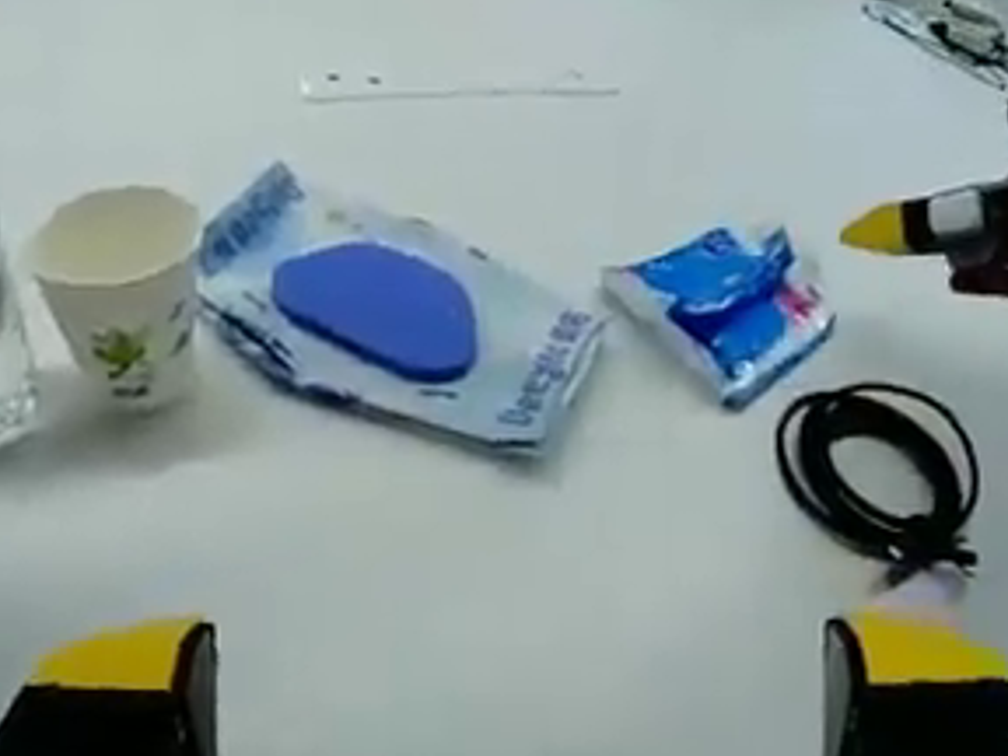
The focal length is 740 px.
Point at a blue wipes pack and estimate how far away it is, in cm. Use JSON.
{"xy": [729, 302], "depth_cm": 40.4}
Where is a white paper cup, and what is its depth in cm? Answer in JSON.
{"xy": [117, 250], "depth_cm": 27.1}
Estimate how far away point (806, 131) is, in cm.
70.3
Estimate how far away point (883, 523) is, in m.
0.311
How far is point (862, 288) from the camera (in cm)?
49.0
